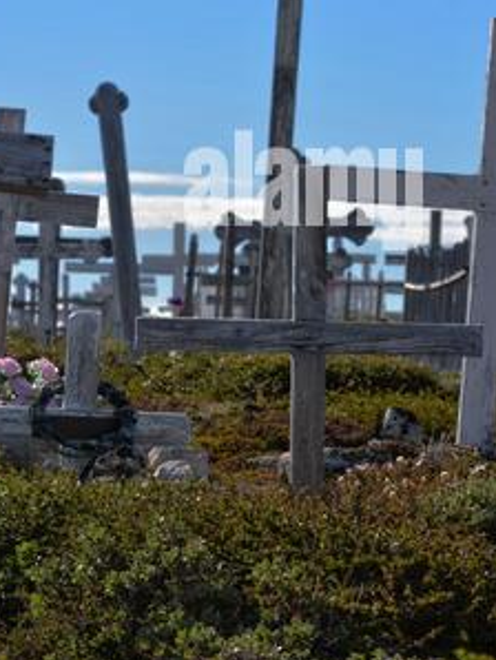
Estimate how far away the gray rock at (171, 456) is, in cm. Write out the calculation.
Endpoints: (147, 460), (194, 453)
Physical size ≈ 30.6 cm
Size in the image = √((194 − 147)² + (460 − 453)²) = 48 px
Focal length ≈ 2110 px
Depth = focal length × physical size ÷ size in the image = 2110 × 30.6 ÷ 48 = 1345.1 cm
